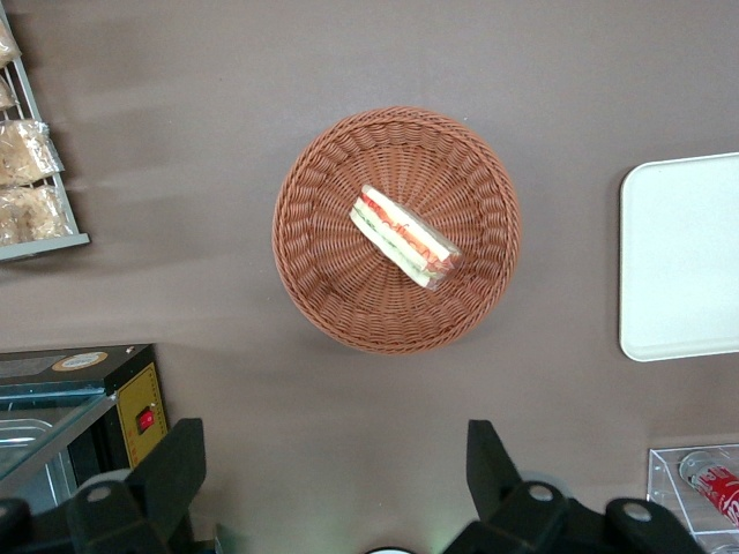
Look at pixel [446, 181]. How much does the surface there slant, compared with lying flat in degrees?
5
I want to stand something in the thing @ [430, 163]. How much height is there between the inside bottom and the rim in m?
0.045
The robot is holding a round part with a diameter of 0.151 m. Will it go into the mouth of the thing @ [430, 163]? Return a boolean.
True
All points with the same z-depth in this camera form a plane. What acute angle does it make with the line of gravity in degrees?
78
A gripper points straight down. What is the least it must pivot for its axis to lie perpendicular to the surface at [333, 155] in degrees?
60
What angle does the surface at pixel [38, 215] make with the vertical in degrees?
78
